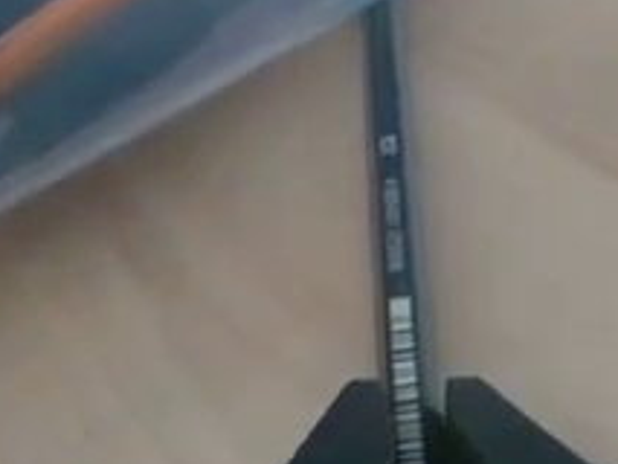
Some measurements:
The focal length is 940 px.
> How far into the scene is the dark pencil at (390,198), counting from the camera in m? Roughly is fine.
0.12 meters
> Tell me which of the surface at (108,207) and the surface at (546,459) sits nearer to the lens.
The surface at (546,459)
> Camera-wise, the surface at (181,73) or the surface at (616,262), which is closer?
The surface at (616,262)
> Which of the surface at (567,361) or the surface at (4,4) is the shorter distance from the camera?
The surface at (567,361)
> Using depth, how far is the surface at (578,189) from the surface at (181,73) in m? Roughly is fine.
0.06 meters
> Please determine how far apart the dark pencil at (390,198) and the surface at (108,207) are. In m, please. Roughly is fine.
0.04 meters
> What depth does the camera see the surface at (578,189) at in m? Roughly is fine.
0.11 meters
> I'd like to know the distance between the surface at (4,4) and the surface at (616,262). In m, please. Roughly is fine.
0.08 meters
